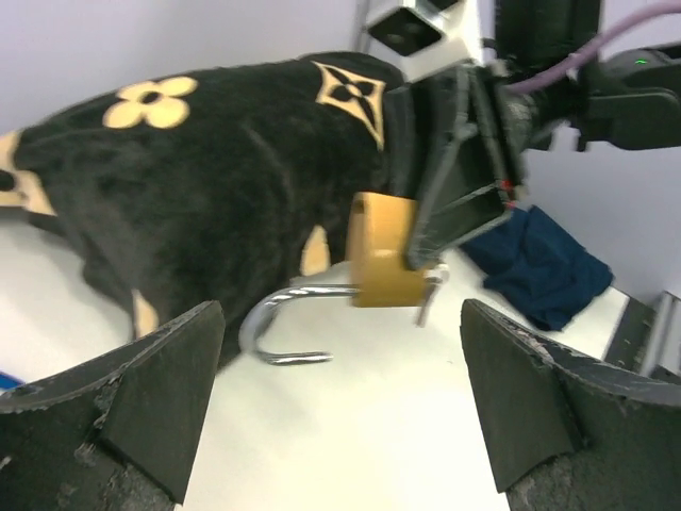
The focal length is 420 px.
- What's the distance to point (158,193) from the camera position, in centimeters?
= 38.1
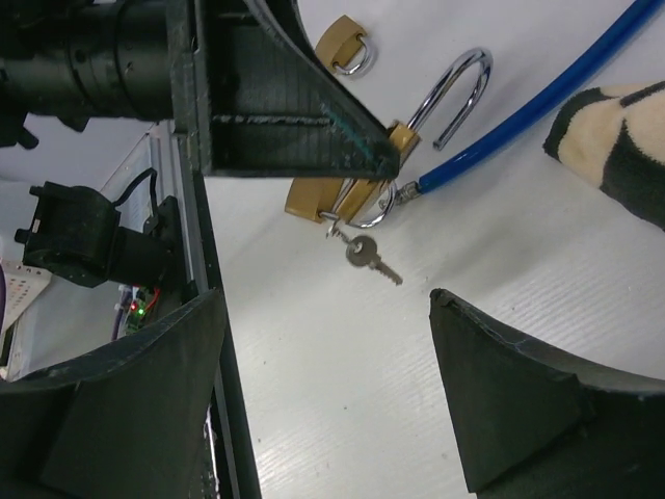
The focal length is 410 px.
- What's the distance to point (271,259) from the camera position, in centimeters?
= 37.6
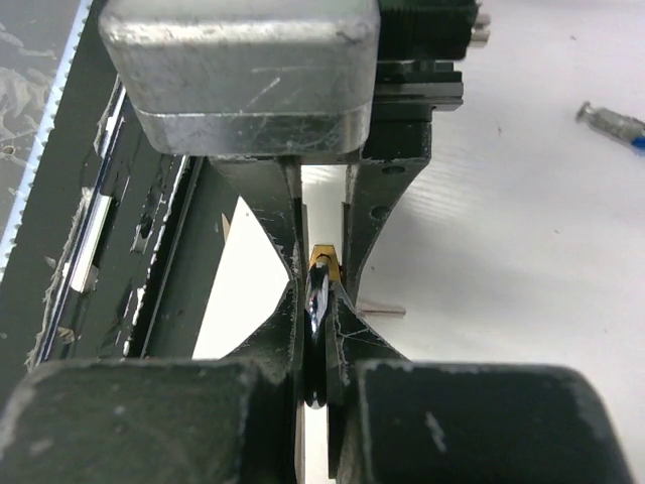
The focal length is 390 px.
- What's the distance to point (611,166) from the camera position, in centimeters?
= 21.8
